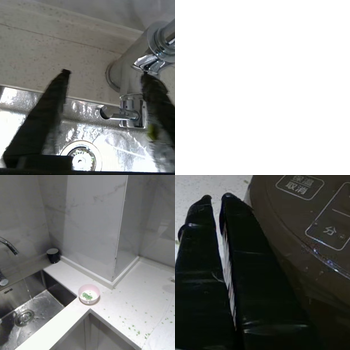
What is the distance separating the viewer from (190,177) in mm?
511

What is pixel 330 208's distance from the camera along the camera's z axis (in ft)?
0.62

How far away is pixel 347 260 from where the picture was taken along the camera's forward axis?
0.17 meters

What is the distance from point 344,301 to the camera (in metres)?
0.16

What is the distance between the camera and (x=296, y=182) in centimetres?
20.5

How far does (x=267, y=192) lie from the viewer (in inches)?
8.00

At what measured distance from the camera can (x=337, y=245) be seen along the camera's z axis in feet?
0.57

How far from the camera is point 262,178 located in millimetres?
212

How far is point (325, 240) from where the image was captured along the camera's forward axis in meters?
0.18
